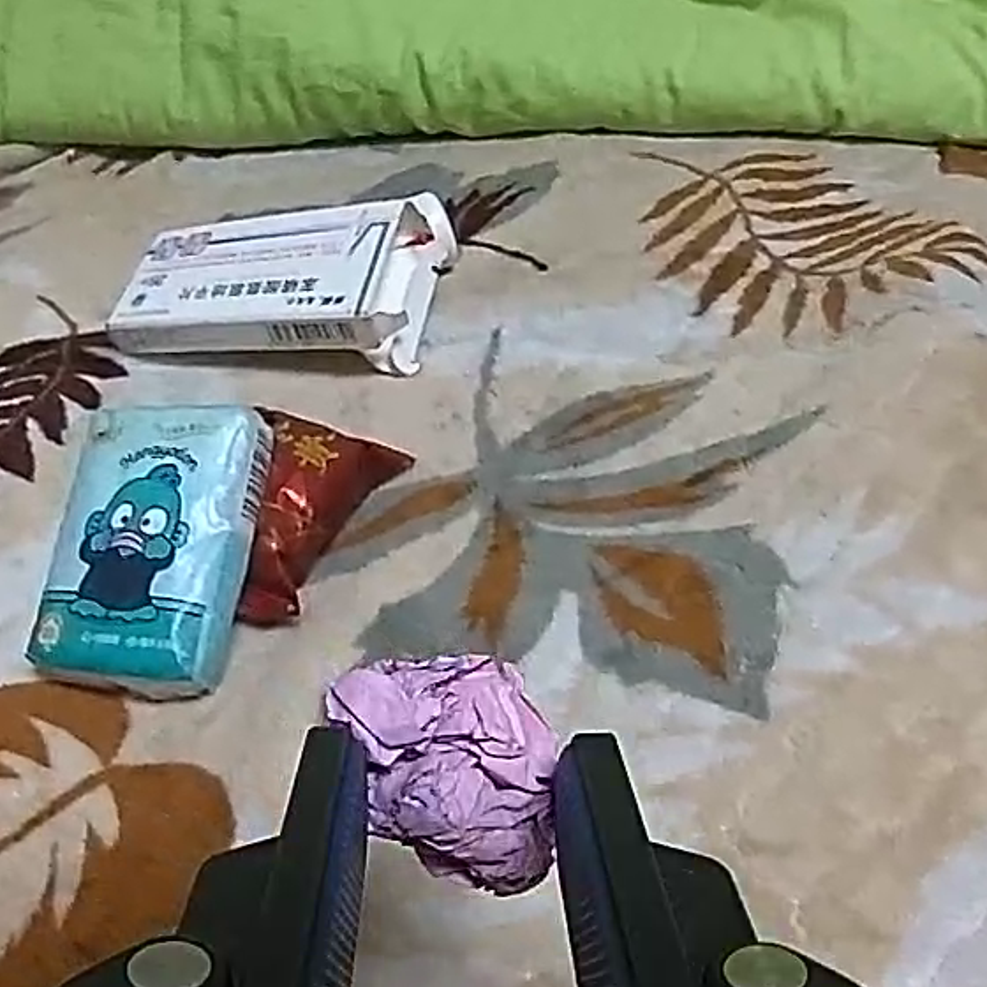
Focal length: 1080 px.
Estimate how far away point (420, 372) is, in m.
0.362
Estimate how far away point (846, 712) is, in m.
0.235
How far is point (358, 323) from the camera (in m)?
0.343
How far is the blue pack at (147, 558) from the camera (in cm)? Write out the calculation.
Actual span ~ 7.5 cm
Endpoints: (119, 687), (180, 408)
Apparent span = sqrt((180 - 119)**2 + (687 - 408)**2) = 286 px
Depth = focal length * actual span / apparent span = 1080 * 7.5 / 286 = 28.3 cm
